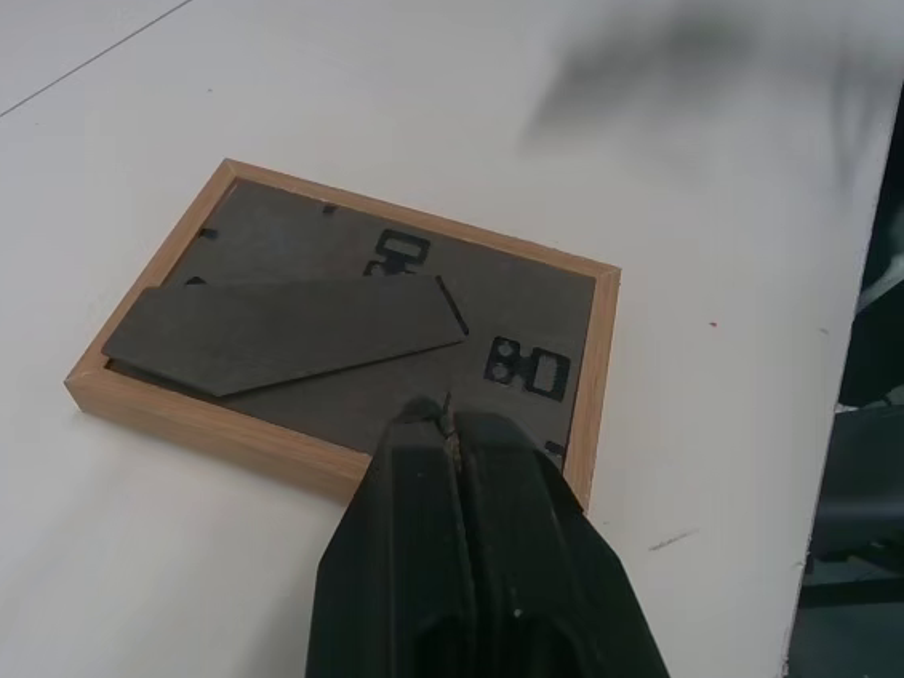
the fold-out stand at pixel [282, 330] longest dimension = 0.099 m.
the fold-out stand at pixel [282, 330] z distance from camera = 0.175 m.
